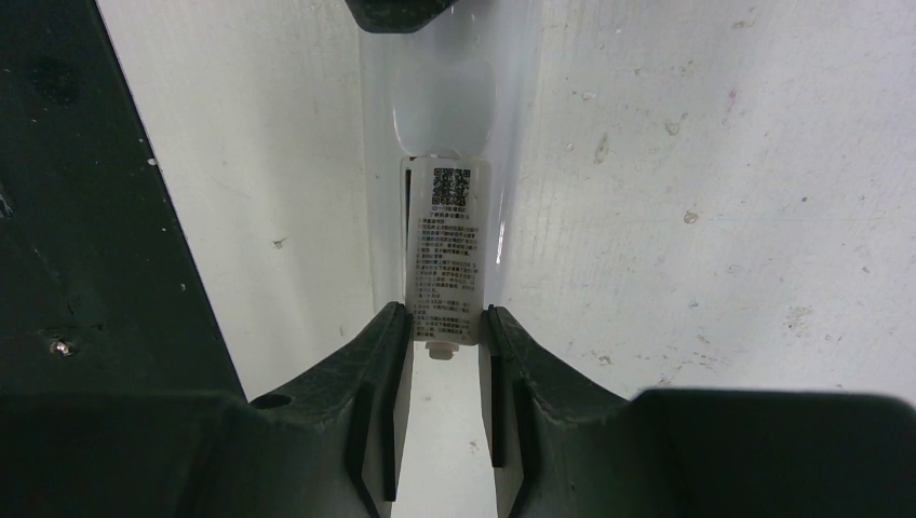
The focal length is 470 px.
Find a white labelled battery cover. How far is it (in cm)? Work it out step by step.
Location: (449, 180)
Endpoints: (446, 158), (446, 341)
Size in pixels = 341 - 158 = 183 px
Actual size ≈ 5.4 cm
Depth = focal length × actual size / size in pixels = 470 × 5.4 / 183 = 13.9 cm
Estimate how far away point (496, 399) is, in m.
0.096
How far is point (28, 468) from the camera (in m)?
0.030
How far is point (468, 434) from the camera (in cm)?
25.1
